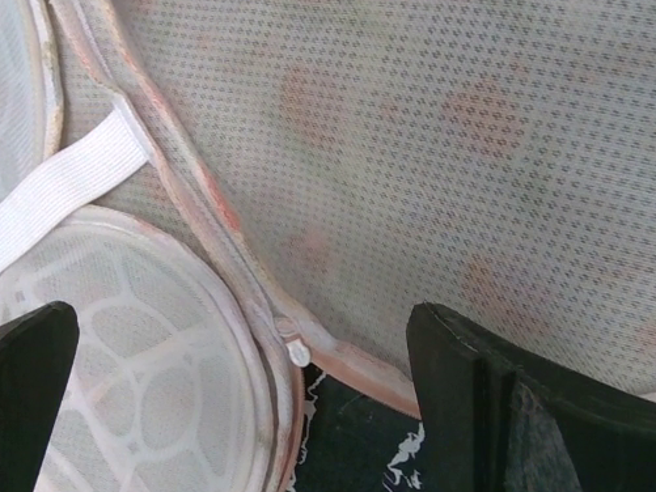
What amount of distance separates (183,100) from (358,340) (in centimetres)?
10.8

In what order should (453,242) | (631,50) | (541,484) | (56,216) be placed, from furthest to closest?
(56,216), (453,242), (631,50), (541,484)

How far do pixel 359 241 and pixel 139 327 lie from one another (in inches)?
3.78

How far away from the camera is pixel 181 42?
0.660 feet

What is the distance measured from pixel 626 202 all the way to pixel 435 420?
0.090 meters

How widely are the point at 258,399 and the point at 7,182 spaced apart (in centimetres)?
13.9

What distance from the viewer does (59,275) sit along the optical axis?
0.748ft

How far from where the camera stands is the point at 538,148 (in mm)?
175

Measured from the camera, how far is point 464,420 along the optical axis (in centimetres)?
11.2

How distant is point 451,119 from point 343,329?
0.081 m

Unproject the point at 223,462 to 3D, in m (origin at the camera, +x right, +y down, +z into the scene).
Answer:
(-0.040, 0.083, 0.214)

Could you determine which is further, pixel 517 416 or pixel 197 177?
pixel 197 177

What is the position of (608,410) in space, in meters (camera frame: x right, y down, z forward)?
(0.037, 0.022, 0.079)

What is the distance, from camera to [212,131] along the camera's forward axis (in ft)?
0.672

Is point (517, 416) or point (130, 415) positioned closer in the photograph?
point (517, 416)

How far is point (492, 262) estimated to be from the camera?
0.186 metres

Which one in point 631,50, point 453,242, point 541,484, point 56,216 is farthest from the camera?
point 56,216

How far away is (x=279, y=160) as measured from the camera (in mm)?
200

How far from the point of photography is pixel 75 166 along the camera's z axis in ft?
0.677

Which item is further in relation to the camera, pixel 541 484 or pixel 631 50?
pixel 631 50

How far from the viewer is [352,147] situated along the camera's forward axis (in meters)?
0.191

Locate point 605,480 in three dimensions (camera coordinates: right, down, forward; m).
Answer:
(0.032, 0.027, 0.069)

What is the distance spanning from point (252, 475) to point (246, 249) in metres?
0.084
